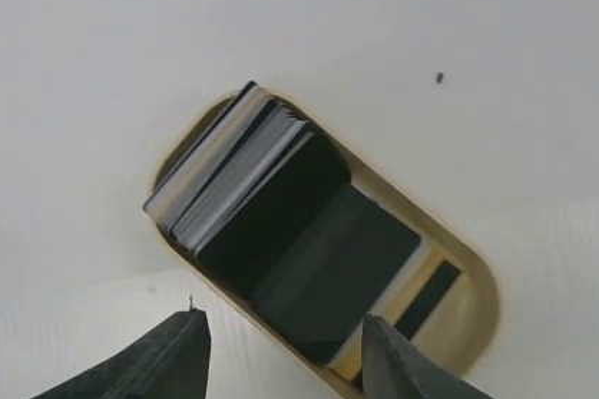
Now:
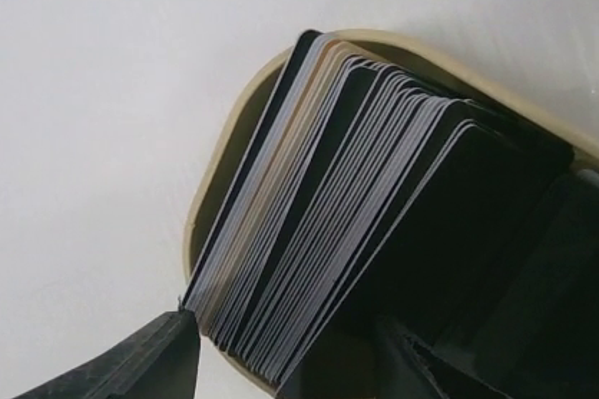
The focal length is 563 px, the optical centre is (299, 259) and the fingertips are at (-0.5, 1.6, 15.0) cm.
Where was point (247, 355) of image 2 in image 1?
[179, 234]
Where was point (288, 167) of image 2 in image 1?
[228, 139]
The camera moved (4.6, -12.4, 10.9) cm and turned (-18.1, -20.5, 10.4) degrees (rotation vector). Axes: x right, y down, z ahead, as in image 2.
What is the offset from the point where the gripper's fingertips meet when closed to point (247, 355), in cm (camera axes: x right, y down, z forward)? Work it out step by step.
In image 1: (179, 234)
Lens distortion: small
Corrected for the turn = (179, 234) rotated by (18.1, 20.5, -10.4) degrees = (363, 53)
Parallax in y = 53 − 355 = -302 px
Pixels from centre = 53 − 259 = -206 px
Depth = (focal length × move down − pixels from centre × move ahead) ÷ parallax = (563 × (-12.4) − (-206) × 10.9) ÷ (-302) = (-6981.2 − (-2245.4)) ÷ (-302) = -4735.8 ÷ (-302) = 15.7 cm
Right of the camera = (x − centre x) × depth ÷ focal length = (247 − 299) × 15.7 ÷ 563 = -1.5 cm
Down from the camera = (y − centre y) × depth ÷ focal length = (355 − 259) × 15.7 ÷ 563 = 2.7 cm
From the fingertips = (right, down, depth) − fingertips = (-1.5, 2.7, 15.7) − (-0.5, 1.6, 15.0) = (-1.0, 1.1, 0.7) cm
Between the fingers? maybe
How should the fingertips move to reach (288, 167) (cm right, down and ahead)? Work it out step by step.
In image 1: (228, 139)
Lens distortion: small
Corrected for the turn = (228, 139) rotated by (18.1, 20.5, -10.4) degrees = (395, -74)
Parallax in y = -74 − 167 = -241 px
Pixels from centre = -74 − 259 = -333 px
Depth = (focal length × move down − pixels from centre × move ahead) ÷ parallax = (563 × (-12.4) − (-333) × 10.9) ÷ (-241) = (-6981.2 − (-3629.7)) ÷ (-241) = -3351.5 ÷ (-241) = 13.9 cm
Right of the camera = (x − centre x) × depth ÷ focal length = (288 − 299) × 13.9 ÷ 563 = -0.3 cm
Down from the camera = (y − centre y) × depth ÷ focal length = (167 − 259) × 13.9 ÷ 563 = -2.3 cm
From the fingertips = (right, down, depth) − fingertips = (-0.3, -2.3, 13.9) − (-0.5, 1.6, 15.0) = (0.2, -3.9, -1.1) cm
Between the fingers? no
